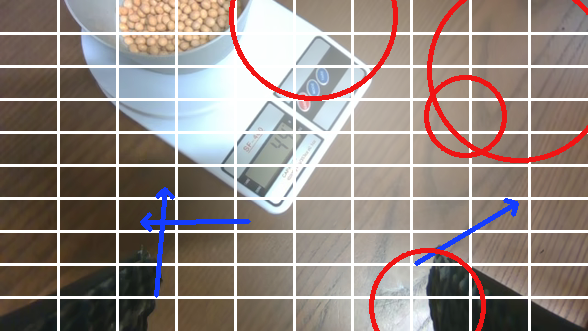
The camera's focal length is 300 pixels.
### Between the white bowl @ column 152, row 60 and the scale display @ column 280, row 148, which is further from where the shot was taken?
the scale display

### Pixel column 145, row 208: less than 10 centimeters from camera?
no

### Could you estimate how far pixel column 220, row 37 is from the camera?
approx. 18.1 centimeters

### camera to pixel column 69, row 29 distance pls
approx. 26.0 centimeters

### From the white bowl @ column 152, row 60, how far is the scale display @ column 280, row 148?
approx. 10.7 centimeters

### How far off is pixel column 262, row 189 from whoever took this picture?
approx. 22.9 centimeters

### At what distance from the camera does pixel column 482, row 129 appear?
approx. 27.5 centimeters

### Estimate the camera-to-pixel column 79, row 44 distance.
approx. 25.8 centimeters

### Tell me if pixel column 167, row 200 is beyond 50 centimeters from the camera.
no

